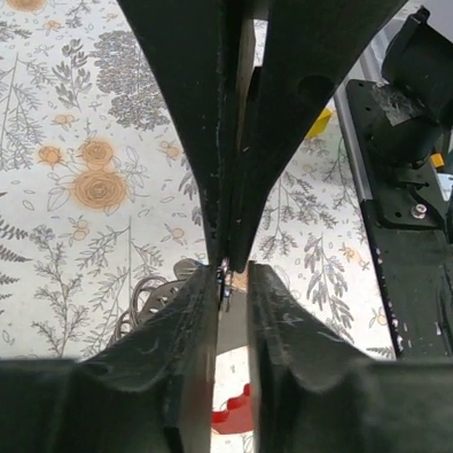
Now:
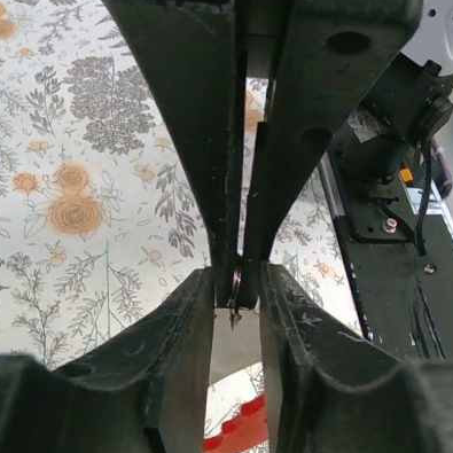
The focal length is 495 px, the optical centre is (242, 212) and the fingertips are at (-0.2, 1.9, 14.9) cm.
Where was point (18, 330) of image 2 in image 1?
[40, 302]
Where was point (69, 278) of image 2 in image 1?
[91, 252]
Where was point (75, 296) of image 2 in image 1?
[96, 271]
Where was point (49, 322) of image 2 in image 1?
[71, 296]
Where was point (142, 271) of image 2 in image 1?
[165, 248]
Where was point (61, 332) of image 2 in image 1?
[82, 305]
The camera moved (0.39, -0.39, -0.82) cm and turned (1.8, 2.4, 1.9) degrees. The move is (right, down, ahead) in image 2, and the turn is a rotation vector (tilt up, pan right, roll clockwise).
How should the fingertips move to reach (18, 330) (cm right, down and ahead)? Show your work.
In image 1: (40, 302)
Lens distortion: small
Corrected for the turn = (40, 302) rotated by (-1.8, -2.4, -1.9) degrees = (17, 327)
Disparity in y = 327 - 330 = -3 px, too small to triangulate
Estimated depth ~ 34.6 cm
Right of the camera = (x - centre x) * depth / focal length = (18 - 242) * 34.6 / 495 = -15.7 cm
Down from the camera = (y - centre y) * depth / focal length = (330 - 212) * 34.6 / 495 = 8.2 cm
Offset = (right, down, depth) - fingertips = (-15.7, 8.2, 34.6) - (-0.2, 1.9, 14.9) = (-15.5, 6.3, 19.7) cm
Between the fingers? no
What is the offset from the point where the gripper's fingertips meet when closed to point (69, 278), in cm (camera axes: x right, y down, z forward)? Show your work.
In image 1: (91, 252)
Lens distortion: small
Corrected for the turn = (91, 252) rotated by (-1.8, -2.4, -1.9) degrees = (69, 274)
Disparity in y = 274 - 278 = -4 px, too small to triangulate
Estimated depth ~ 37.9 cm
Right of the camera = (x - centre x) * depth / focal length = (69 - 242) * 37.9 / 495 = -13.2 cm
Down from the camera = (y - centre y) * depth / focal length = (278 - 212) * 37.9 / 495 = 5.1 cm
Offset = (right, down, depth) - fingertips = (-13.2, 5.1, 37.9) - (-0.2, 1.9, 14.9) = (-13.0, 3.2, 23.0) cm
Between the fingers? no
